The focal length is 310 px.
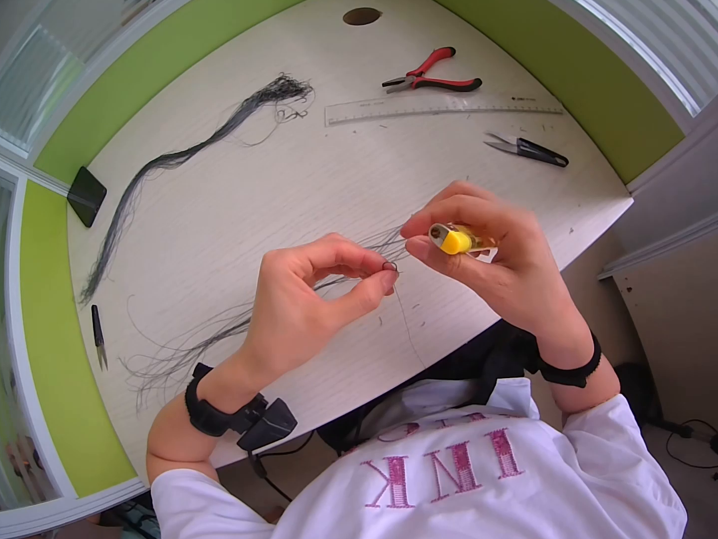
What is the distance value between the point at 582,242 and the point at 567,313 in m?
0.159

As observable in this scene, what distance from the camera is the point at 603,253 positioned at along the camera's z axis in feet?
3.020

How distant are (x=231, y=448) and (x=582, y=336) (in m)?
0.364

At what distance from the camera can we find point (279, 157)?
335 mm

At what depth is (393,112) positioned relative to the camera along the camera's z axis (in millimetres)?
321

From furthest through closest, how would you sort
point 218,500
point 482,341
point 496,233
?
point 482,341, point 218,500, point 496,233

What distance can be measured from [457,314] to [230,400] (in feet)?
0.700

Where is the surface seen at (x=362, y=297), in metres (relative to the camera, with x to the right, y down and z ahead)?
(0.002, 0.017, 0.182)

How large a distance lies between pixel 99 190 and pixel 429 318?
1.845 ft

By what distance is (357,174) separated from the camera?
31.5 centimetres

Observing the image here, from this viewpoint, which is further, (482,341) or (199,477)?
(482,341)

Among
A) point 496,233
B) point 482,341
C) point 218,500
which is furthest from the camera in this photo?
point 482,341

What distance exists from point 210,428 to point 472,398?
317 millimetres

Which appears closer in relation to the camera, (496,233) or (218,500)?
(496,233)

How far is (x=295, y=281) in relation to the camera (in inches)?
7.26

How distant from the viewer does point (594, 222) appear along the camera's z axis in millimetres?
268

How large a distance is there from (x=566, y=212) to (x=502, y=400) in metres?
0.266

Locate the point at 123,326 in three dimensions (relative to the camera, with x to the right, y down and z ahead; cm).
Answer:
(-33.2, 8.1, 33.2)

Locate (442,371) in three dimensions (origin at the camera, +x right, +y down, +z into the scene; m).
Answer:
(0.128, 0.159, 0.445)

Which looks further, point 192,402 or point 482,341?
point 482,341

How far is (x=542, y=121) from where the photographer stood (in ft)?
0.962

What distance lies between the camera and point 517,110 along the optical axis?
0.984 ft

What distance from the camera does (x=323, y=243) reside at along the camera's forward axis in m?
0.194
